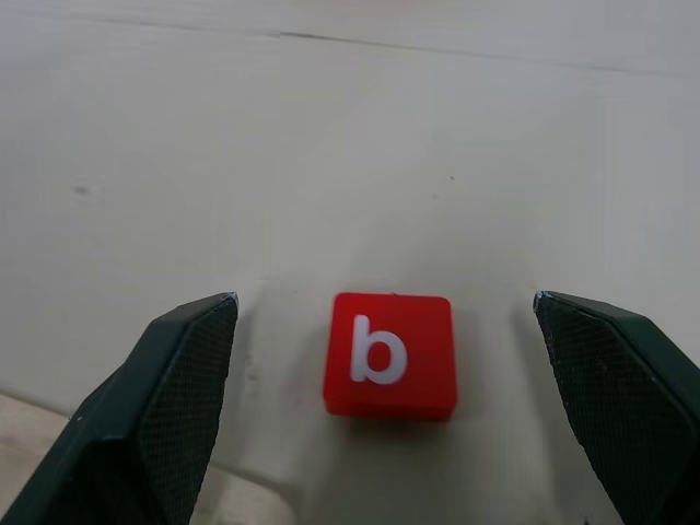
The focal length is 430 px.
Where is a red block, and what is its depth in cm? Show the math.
Location: (389, 363)
Opposite edges: (329, 353), (453, 359)
Size in pixels = √((453 − 329)² + (359 − 353)²) = 124 px
Actual size ≈ 2.8 cm
Distance = focal length × actual size ÷ size in pixels = 430 × 2.8 ÷ 124 = 9.7 cm
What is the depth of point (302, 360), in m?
0.106
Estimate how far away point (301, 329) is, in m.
0.111
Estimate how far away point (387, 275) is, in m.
0.120
